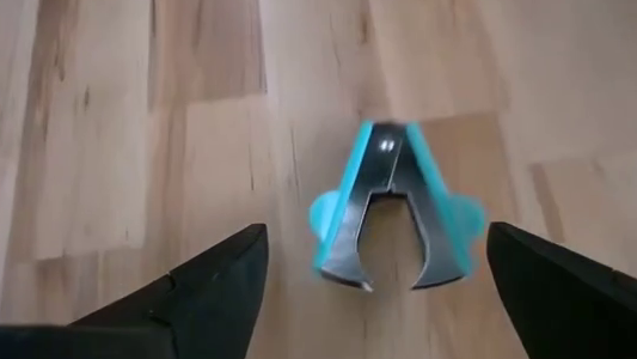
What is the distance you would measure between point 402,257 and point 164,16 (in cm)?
13.3

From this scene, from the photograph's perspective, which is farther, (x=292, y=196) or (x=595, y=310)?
(x=292, y=196)

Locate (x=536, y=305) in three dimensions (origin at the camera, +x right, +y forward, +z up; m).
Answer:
(0.048, 0.082, -0.028)

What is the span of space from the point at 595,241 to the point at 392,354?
0.254 ft

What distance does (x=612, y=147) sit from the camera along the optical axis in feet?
0.43

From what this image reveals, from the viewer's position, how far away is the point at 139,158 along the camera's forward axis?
5.53 inches

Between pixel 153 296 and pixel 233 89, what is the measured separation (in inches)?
3.75

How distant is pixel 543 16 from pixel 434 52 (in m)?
0.05

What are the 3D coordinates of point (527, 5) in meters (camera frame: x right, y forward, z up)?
(0.087, 0.152, 0.072)

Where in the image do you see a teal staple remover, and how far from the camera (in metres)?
(408, 178), 0.117 metres

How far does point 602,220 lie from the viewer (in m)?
0.12

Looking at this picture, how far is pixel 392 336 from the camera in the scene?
11.8 centimetres

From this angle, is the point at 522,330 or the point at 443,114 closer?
the point at 522,330

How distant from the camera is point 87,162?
14.1 centimetres

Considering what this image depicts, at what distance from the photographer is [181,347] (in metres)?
0.06

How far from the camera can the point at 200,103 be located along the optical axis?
0.15 metres

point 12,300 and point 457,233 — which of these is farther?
point 12,300

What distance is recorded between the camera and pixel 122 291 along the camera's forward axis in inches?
4.99
